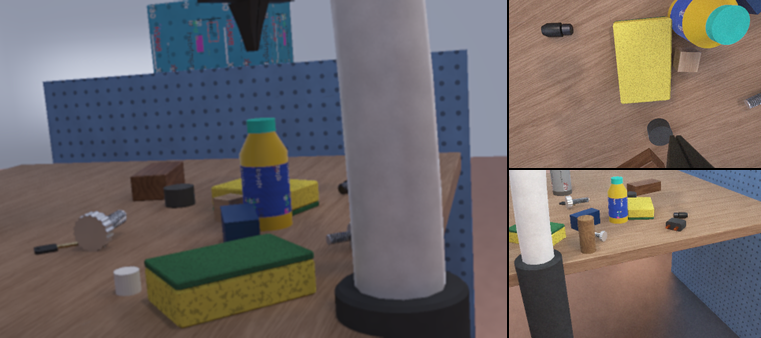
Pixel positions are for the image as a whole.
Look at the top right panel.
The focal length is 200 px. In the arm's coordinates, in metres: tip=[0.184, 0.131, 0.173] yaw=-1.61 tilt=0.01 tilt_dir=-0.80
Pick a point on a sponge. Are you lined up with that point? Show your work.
Sponge: pixel (643, 59)
Going straight down, the gripper lands at: (644, 66)
Gap right in the image: about -0.001 m
Gap up in the image: about 0.011 m
Image right, in the arm's axes = (cos(yaw), sin(yaw)) = (cos(-1.61), sin(-1.61)) = (-0.039, -0.999)
Image up, in the arm's axes = (-sin(yaw), cos(yaw)) = (0.999, -0.039)
Move = gap right * image right + gap up * image up = -0.001 * (-0.039, -0.999) + 0.011 * (0.999, -0.039) = (0.011, 0.001) m
Target = tip + move = (0.184, 0.131) + (0.011, 0.001) = (0.195, 0.132) m
Distance to move = sqrt(0.011^2 + 0.001^2) = 0.011 m
Lined up (within 0.02 m)? 0.011 < 0.02, so yes
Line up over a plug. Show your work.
Plug: pixel (557, 30)
Going straight down, the gripper lands at: (644, 66)
Gap right in the image: about -0.111 m
Gap up in the image: about 0.045 m
Image right, in the arm's axes = (cos(yaw), sin(yaw)) = (cos(-1.61), sin(-1.61)) = (-0.039, -0.999)
Image up, in the arm's axes = (-sin(yaw), cos(yaw)) = (0.999, -0.039)
Move = gap right * image right + gap up * image up = -0.111 * (-0.039, -0.999) + 0.045 * (0.999, -0.039) = (0.049, 0.109) m
Target = tip + move = (0.184, 0.131) + (0.049, 0.109) = (0.233, 0.240) m
Distance to move = sqrt(0.049^2 + 0.109^2) = 0.120 m
Lined up before the move (within 0.02 m)? 0.120 >= 0.02, so no
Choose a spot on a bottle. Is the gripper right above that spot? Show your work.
Bottle: pixel (709, 19)
Going straight down, the gripper lands at: (644, 66)
Gap right in the image: about 0.041 m
Gap up in the image: about 0.065 m
Image right, in the arm's axes = (cos(yaw), sin(yaw)) = (cos(-1.61), sin(-1.61)) = (-0.039, -0.999)
Image up, in the arm's axes = (-sin(yaw), cos(yaw)) = (0.999, -0.039)
Move = gap right * image right + gap up * image up = 0.041 * (-0.039, -0.999) + 0.065 * (0.999, -0.039) = (0.063, -0.043) m
Target = tip + move = (0.184, 0.131) + (0.063, -0.043) = (0.247, 0.088) m
Distance to move = sqrt(0.063^2 + (-0.043)^2) = 0.076 m
Lined up (within 0.02 m)? 0.076 >= 0.02, so no
